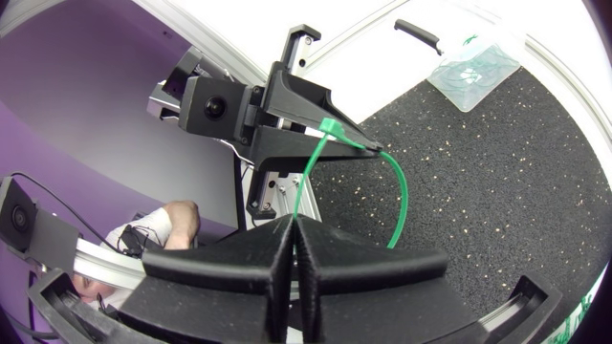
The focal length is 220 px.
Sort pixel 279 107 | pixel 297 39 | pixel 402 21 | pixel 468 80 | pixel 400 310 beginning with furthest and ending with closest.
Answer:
pixel 468 80, pixel 402 21, pixel 297 39, pixel 279 107, pixel 400 310

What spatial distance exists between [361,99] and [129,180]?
1.448 metres

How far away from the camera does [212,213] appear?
1630 mm

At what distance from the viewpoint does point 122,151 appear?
3.845 feet

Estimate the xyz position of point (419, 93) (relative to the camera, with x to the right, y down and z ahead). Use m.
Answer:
(0.269, -0.150, 0.408)

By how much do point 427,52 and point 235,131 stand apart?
0.544 meters

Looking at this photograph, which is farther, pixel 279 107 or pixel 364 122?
pixel 364 122

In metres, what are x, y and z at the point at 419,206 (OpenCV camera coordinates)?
(0.207, 0.078, 0.322)

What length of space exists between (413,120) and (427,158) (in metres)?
0.092

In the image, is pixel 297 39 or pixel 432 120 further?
pixel 432 120

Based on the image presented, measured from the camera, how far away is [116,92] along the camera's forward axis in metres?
1.281

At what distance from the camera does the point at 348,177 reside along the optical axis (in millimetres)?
440

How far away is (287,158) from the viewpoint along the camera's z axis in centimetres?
13.7

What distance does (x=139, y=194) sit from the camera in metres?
1.159

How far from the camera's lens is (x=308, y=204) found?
448 mm

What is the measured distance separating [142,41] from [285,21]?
2.347 meters

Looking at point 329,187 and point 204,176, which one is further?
point 204,176

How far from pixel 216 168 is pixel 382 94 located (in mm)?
1755

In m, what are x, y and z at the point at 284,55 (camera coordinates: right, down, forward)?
(-0.010, -0.086, 0.162)

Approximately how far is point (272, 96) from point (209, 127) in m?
0.054

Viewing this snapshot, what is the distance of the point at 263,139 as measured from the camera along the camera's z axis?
145mm

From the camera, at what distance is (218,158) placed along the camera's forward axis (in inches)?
80.15

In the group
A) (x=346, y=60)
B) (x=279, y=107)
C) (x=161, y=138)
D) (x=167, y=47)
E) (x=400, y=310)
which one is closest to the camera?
(x=400, y=310)
